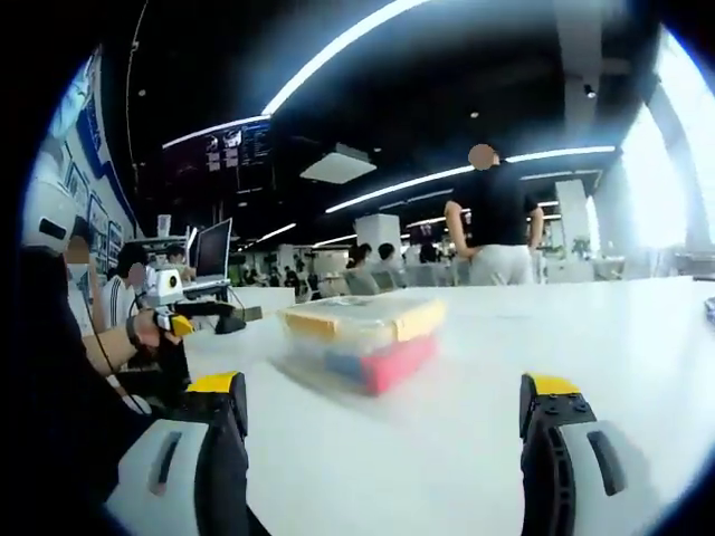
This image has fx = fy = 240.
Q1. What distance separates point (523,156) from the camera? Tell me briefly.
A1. Point (523,156) has a depth from the camera of 335.2 centimeters.

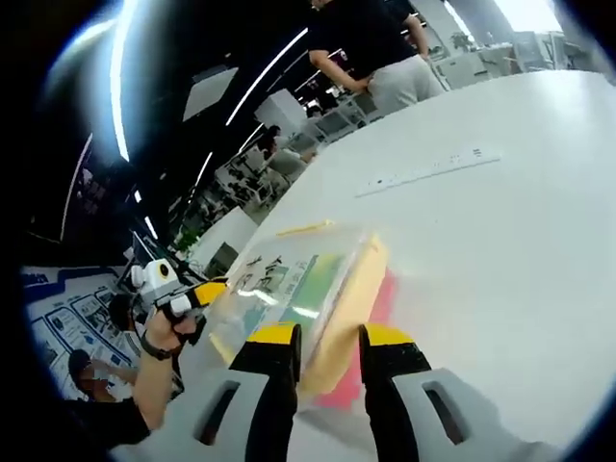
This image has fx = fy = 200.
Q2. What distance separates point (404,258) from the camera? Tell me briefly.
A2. Point (404,258) has a depth from the camera of 23.4 centimeters.

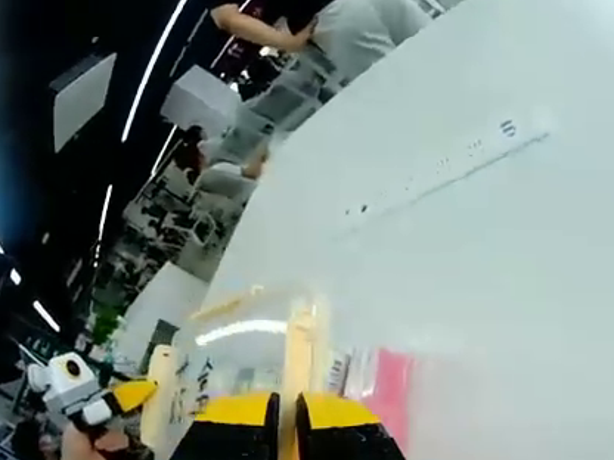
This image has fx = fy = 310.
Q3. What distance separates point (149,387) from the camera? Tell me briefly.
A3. Point (149,387) has a depth from the camera of 27.1 centimeters.

